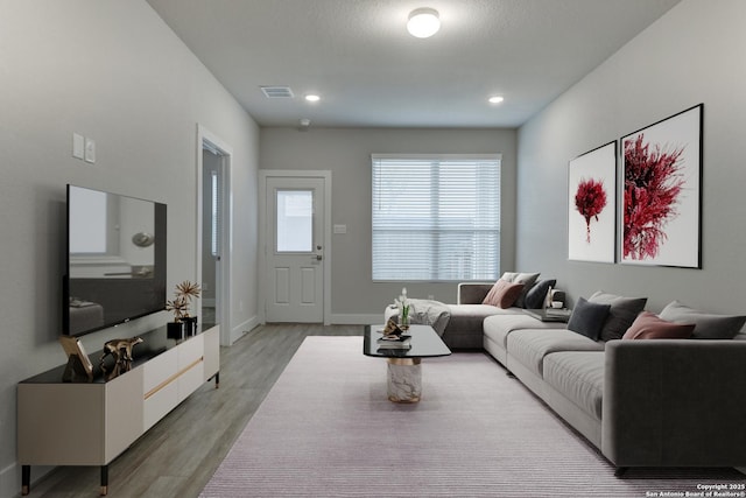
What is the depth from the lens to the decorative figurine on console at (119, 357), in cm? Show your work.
Edge pixels: (126, 338), (106, 380)
Physical size parallel to the image plane ≈ 22.9 cm
Size in the image = sqrt((126 - 106)^2 + (380 - 338)^2) = 47 px
Focal length ≈ 490 px
Distance = focal length * physical size / size in the image = 490 * 22.9 / 47 = 238.7 cm
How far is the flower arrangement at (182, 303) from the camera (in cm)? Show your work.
Edge pixels: (195, 282), (176, 320)
Physical size parallel to the image plane ≈ 31.8 cm
Size in the image = sqrt((195 - 176)^2 + (320 - 282)^2) = 42 px
Distance = focal length * physical size / size in the image = 490 * 31.8 / 42 = 371.0 cm
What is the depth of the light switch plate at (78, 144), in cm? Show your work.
Edge pixels: (78, 134), (78, 158)
Physical size parallel to the image plane ≈ 12.8 cm
Size in the image = 158 - 134 = 24 px
Distance = focal length * physical size / size in the image = 490 * 12.8 / 24 = 261.3 cm
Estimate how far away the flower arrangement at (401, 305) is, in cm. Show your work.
Edge pixels: (402, 288), (407, 326)
Physical size parallel to the image plane ≈ 30.3 cm
Size in the image = sqrt((407 - 402)^2 + (326 - 288)^2) = 38 px
Distance = focal length * physical size / size in the image = 490 * 30.3 / 38 = 390.7 cm
